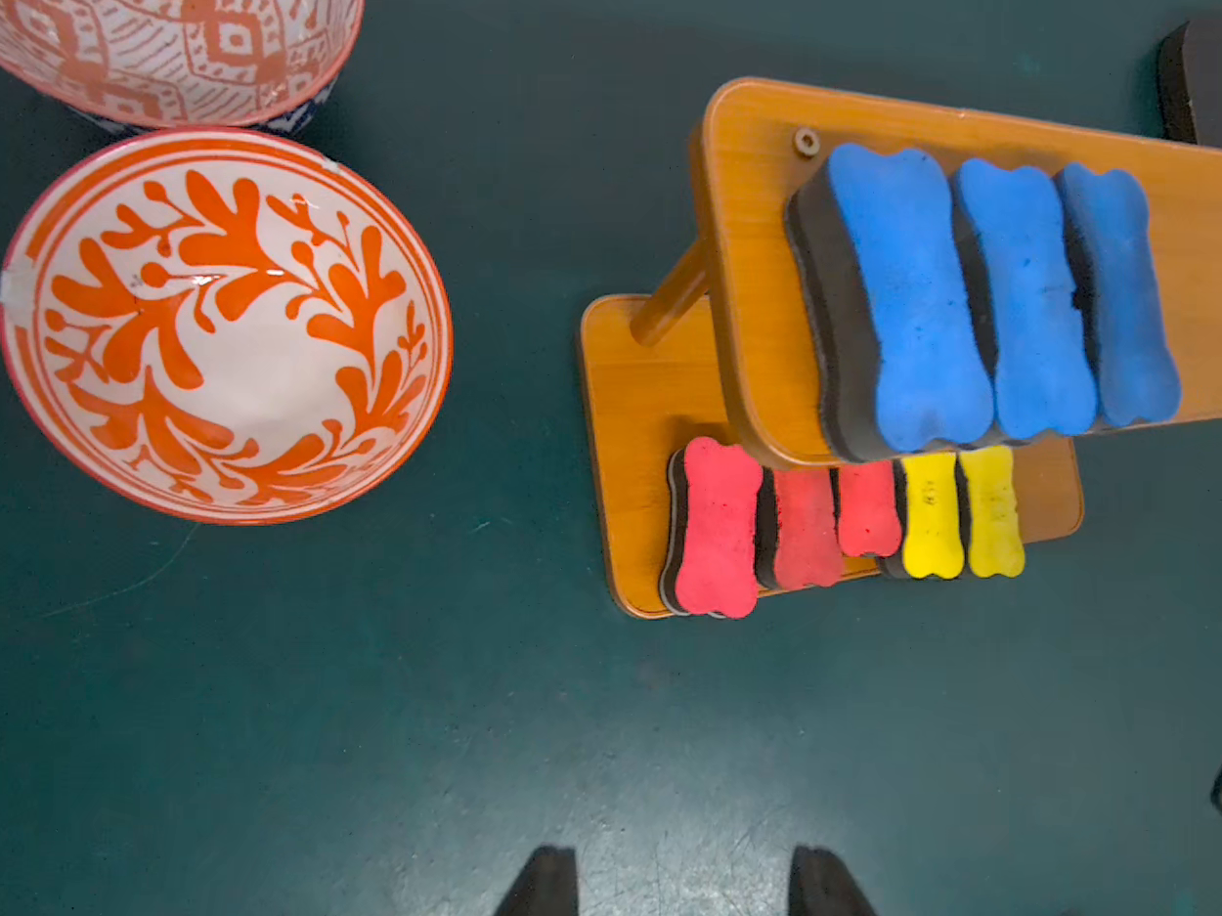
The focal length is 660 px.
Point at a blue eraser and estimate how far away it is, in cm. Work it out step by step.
Position in the image: (1012, 239)
Edge pixels: (999, 168), (1049, 429)
Size in pixels = √((1049 - 999)² + (429 - 168)²) = 266 px
Real size ≈ 6.6 cm
Distance = focal length × real size / size in pixels = 660 × 6.6 / 266 = 16.4 cm
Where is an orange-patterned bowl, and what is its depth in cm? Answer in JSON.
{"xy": [223, 305], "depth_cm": 22.9}
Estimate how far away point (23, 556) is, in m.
0.21
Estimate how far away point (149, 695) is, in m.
0.22
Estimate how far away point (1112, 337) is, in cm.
18.1
